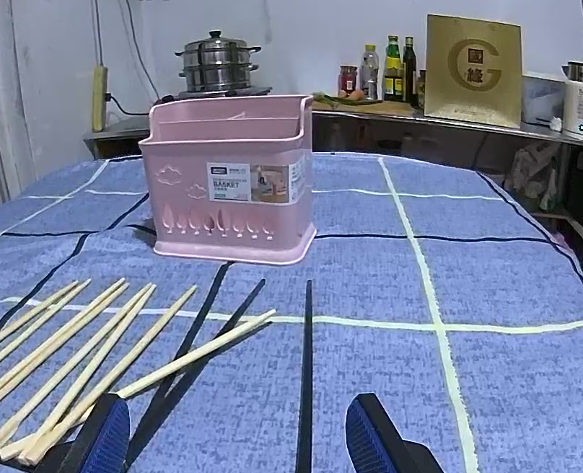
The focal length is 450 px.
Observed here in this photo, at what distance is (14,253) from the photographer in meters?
0.42

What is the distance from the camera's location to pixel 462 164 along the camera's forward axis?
160.3cm

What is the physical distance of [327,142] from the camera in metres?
1.61

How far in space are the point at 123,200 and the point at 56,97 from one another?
0.96 metres

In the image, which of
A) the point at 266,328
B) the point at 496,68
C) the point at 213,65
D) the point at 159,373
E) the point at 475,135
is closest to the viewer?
the point at 159,373

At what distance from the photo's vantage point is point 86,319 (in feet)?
1.00

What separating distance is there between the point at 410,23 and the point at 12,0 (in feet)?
4.51

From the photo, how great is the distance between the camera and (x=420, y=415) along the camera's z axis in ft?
0.71

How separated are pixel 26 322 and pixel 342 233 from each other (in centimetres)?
30.6

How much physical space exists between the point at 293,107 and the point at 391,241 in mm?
160

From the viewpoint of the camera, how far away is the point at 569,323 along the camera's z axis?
11.27 inches

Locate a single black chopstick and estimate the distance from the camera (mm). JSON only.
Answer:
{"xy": [303, 421], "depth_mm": 217}

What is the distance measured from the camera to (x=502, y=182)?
1517 mm

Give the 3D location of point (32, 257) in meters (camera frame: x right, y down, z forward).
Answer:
(-0.261, 0.015, 0.398)

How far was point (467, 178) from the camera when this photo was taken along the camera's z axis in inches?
25.63

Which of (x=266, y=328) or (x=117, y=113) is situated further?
(x=117, y=113)

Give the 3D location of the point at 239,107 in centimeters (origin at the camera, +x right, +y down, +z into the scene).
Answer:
(-5.0, -13.3, 43.9)

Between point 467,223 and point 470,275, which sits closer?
point 470,275
